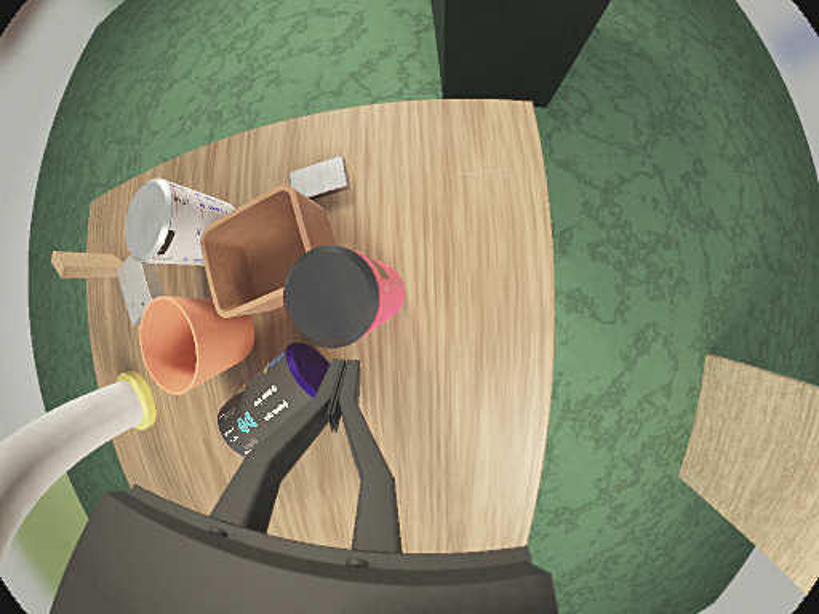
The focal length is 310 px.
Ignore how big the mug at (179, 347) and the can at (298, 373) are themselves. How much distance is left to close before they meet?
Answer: Approx. 2.4 centimeters.
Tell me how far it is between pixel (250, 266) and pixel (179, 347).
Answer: Approx. 11.7 centimeters.
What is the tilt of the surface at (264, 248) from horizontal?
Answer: Approx. 0 deg.
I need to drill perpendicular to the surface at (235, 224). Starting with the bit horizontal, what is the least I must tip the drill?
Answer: Approx. 1 deg.
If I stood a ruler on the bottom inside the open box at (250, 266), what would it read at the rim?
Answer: Approx. 6.5 centimeters.
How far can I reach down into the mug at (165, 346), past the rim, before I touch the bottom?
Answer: Approx. 8.8 centimeters.
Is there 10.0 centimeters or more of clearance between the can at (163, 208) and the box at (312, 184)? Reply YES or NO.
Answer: NO.
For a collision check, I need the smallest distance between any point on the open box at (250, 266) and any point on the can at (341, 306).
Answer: Approx. 0.9 centimeters.
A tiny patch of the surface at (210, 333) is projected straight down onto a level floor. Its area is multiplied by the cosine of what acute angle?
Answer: Approx. 86 deg.
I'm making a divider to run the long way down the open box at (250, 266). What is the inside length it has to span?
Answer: Approx. 9.3 centimeters.
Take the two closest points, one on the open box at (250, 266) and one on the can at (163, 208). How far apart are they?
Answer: Approx. 0.6 centimeters.
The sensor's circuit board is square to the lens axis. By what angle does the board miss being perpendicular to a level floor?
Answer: Approx. 84 deg.
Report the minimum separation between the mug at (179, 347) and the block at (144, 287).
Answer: Approx. 4.6 centimeters.
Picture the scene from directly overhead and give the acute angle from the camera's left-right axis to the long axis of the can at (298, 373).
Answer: Approx. 38 deg.
